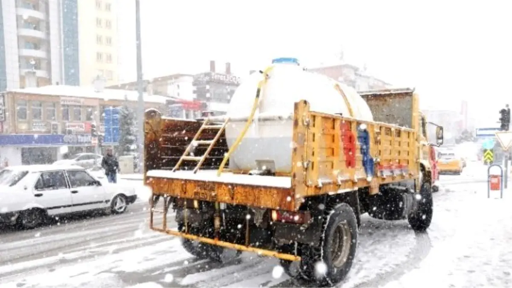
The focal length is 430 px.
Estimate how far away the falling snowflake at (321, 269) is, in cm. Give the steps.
Endpoints: (320, 261), (320, 278)
Actual size ≈ 20.8 cm
Size in the image = 278 - 261 = 17 px
Distance from the camera = focal length × actual size / size in the image = 430 × 20.8 / 17 = 526.1 cm
